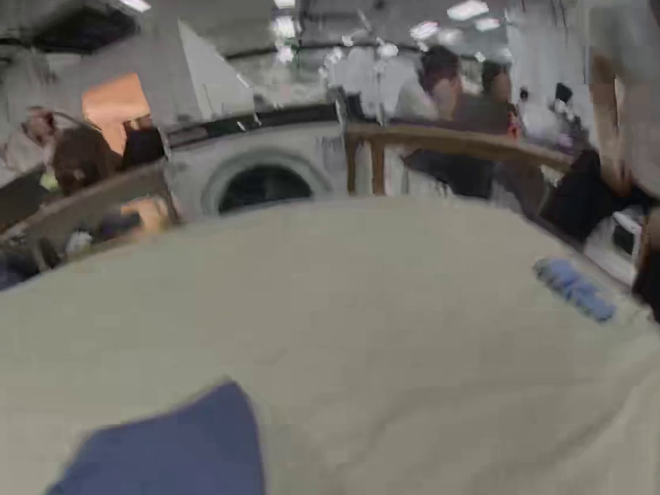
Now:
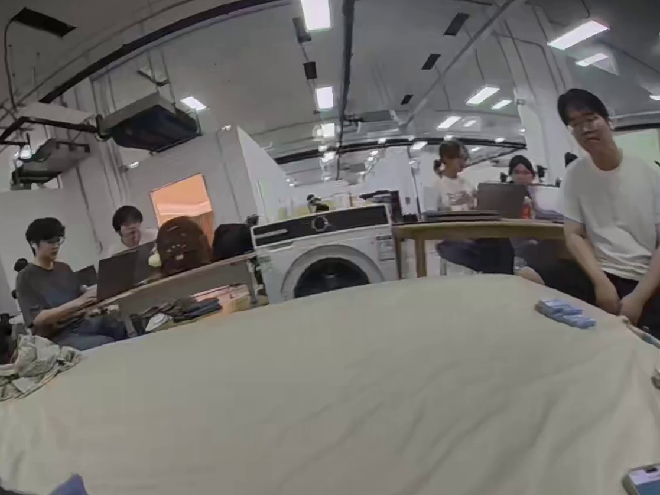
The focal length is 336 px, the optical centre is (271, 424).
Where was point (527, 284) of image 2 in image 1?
[517, 223]
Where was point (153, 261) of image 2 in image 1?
[48, 184]
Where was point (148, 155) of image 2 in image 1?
[78, 58]
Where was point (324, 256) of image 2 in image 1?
[256, 162]
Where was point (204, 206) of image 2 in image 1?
[140, 107]
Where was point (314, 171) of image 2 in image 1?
[268, 69]
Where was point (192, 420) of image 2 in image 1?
[10, 487]
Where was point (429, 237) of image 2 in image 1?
[389, 144]
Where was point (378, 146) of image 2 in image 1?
[342, 47]
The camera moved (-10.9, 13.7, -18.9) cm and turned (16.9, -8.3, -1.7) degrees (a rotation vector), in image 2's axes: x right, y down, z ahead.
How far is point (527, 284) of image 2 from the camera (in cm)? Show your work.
In image 1: (517, 223)
Lens distortion: too large to triangulate
Depth ≈ 75.3 cm
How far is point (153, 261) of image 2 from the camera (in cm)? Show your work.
In image 1: (48, 184)
Lens distortion: too large to triangulate
Depth ≈ 136.1 cm
